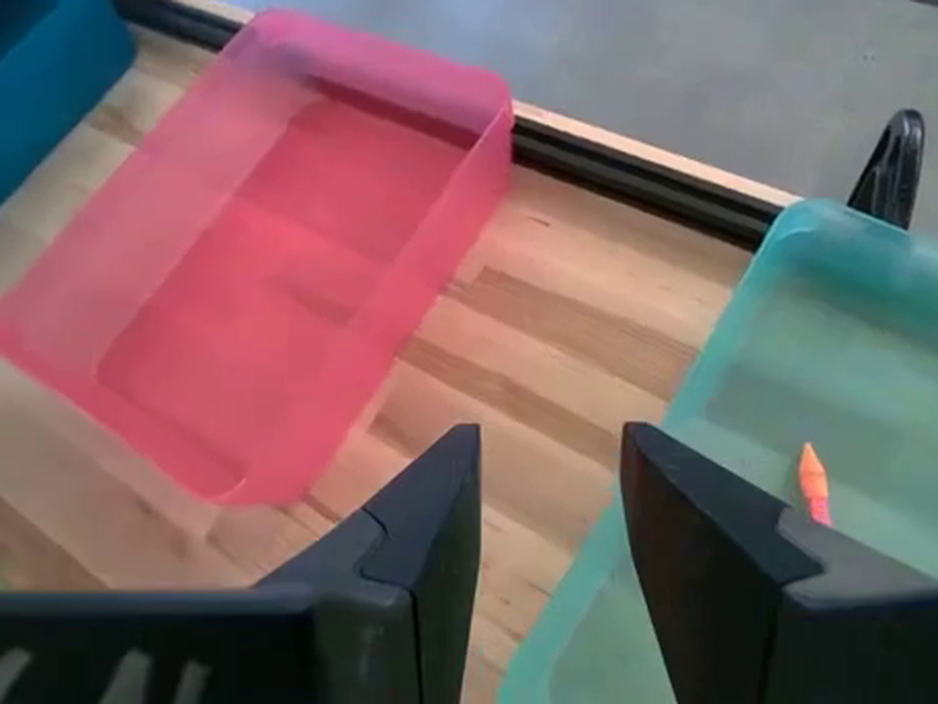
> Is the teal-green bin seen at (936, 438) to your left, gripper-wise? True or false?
false
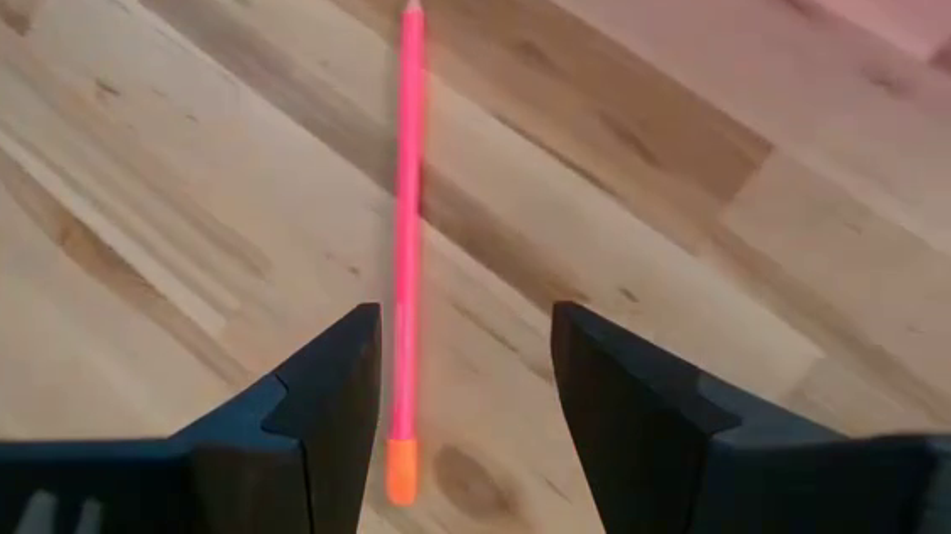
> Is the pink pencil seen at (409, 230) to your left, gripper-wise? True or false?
true
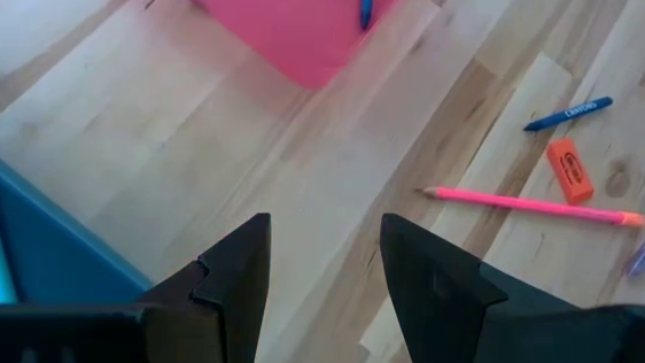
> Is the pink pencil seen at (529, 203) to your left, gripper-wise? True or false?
false
